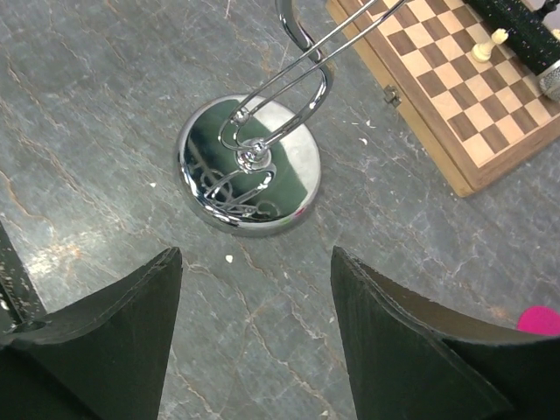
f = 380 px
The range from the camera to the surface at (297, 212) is 14 in.
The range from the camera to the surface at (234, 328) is 13 in.
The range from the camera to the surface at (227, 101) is 15 in.
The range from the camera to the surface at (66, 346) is 2 in.
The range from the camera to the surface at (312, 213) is 15 in.
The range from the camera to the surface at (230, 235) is 14 in.
